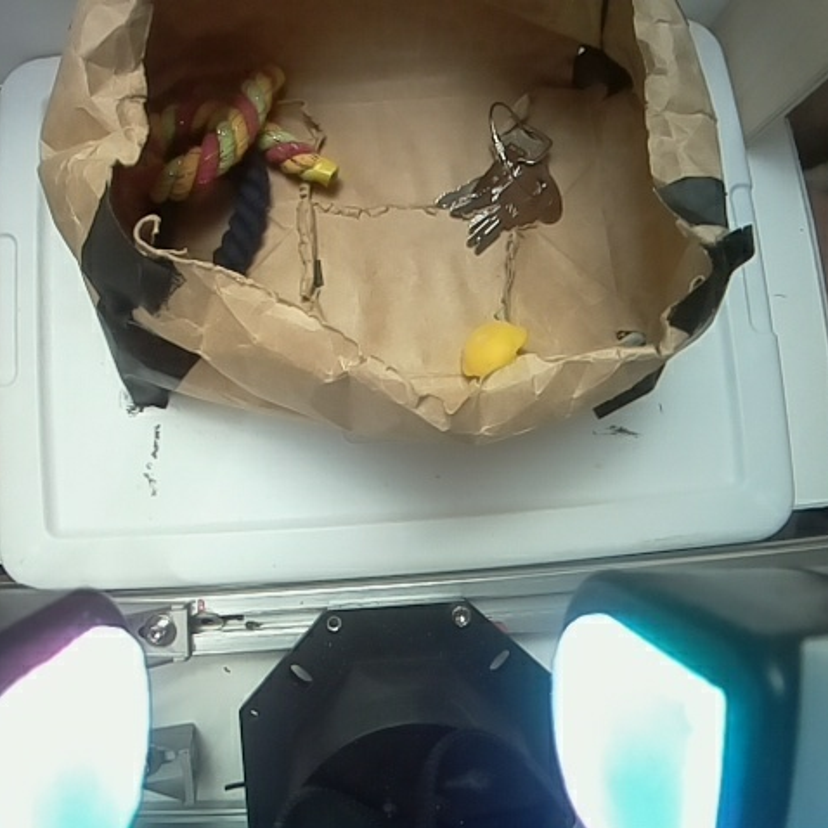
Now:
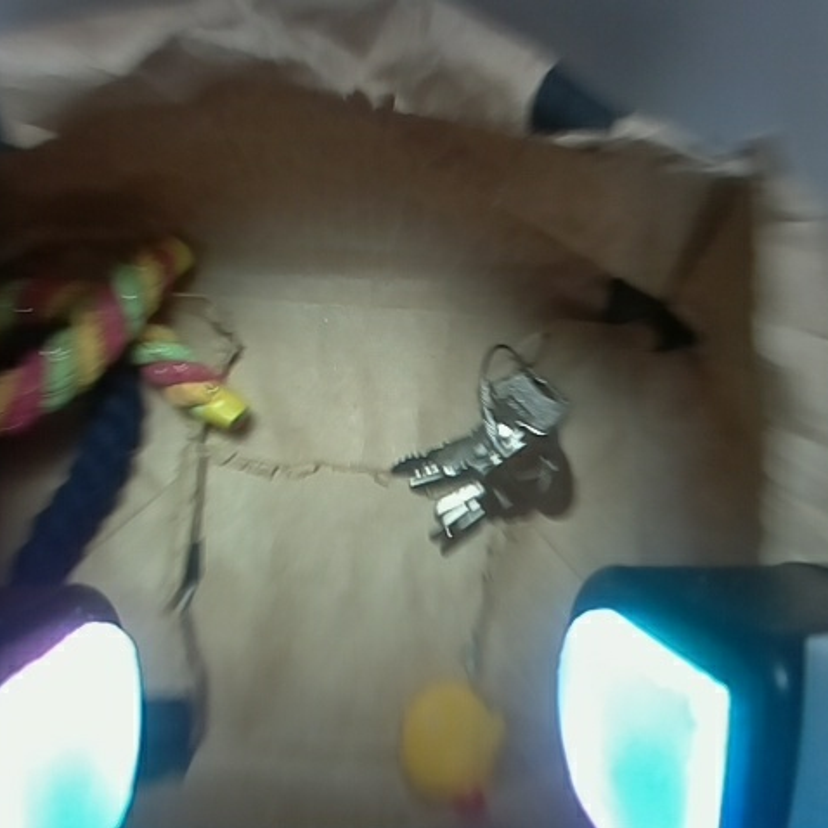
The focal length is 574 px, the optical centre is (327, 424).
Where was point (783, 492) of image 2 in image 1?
[651, 109]
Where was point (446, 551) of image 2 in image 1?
[478, 252]
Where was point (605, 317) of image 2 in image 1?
[572, 85]
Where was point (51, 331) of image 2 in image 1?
[198, 135]
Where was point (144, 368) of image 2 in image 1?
[268, 150]
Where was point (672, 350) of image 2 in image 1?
[617, 94]
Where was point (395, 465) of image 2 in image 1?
[438, 200]
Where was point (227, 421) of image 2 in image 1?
[327, 177]
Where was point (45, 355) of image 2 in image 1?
[217, 133]
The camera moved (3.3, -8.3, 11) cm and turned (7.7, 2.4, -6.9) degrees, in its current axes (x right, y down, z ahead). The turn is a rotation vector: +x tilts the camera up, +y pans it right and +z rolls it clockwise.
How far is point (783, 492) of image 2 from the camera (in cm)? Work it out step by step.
Match in image 1: (651, 109)
Lens distortion: too large to triangulate
Depth by eye ≈ 10.0 cm
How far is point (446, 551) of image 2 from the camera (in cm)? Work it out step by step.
Match in image 1: (478, 252)
Lens distortion: small
With the camera's turn undone = (478, 252) rotated by (-7.7, -2.4, 6.9) degrees = (463, 351)
Parallax in y = 351 − 551 = -200 px
Pixels from centre = 351 − 424 = -73 px
Depth = (focal length × move down − pixels from centre × move ahead) / parallax = (574 × (-8.3) − (-73) × 11) / (-200) = (-4764.2 − (-803)) / (-200) = -3961.2 / (-200) = 19.8 cm
